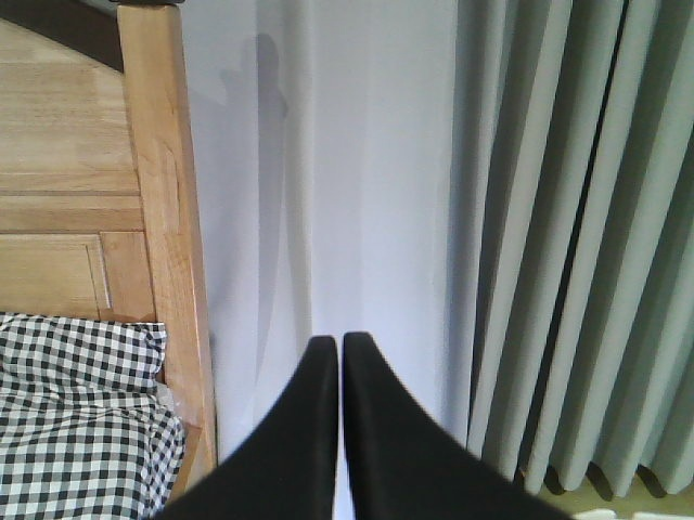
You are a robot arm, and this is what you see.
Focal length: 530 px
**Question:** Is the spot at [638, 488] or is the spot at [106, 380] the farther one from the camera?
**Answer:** the spot at [638, 488]

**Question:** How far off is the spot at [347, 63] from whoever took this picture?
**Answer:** 77.8 cm

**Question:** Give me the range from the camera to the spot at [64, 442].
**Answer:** 63.3 cm

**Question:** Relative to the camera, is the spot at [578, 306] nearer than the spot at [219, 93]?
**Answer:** no

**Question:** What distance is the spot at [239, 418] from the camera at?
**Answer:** 93.8 cm

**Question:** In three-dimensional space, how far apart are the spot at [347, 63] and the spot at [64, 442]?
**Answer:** 61.1 cm

